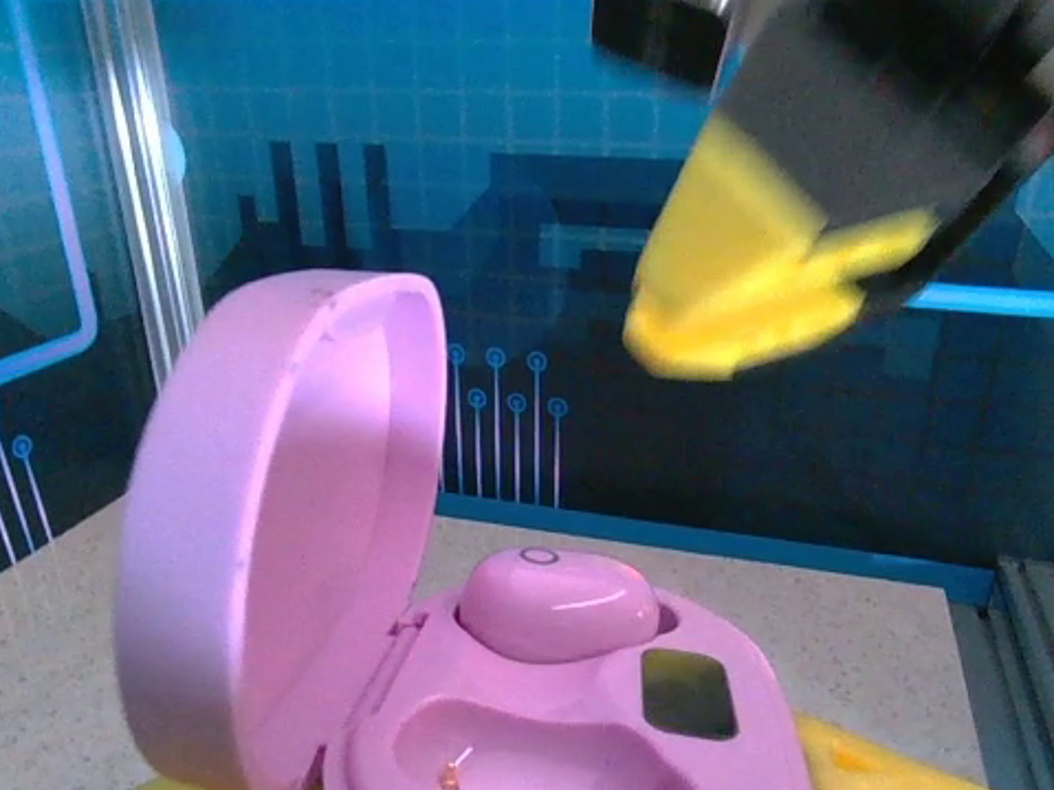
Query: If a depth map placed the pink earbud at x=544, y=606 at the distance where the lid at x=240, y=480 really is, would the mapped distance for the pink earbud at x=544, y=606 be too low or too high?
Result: Too low.
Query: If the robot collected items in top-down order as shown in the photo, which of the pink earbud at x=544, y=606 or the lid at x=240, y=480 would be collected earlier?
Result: The lid.
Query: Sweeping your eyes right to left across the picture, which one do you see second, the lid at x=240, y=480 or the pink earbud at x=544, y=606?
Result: The lid.
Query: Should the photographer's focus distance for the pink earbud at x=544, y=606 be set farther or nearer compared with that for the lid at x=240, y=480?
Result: Farther.
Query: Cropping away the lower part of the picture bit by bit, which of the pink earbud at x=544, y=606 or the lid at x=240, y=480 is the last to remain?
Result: The lid.
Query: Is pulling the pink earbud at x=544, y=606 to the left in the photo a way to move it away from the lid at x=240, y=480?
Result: No.
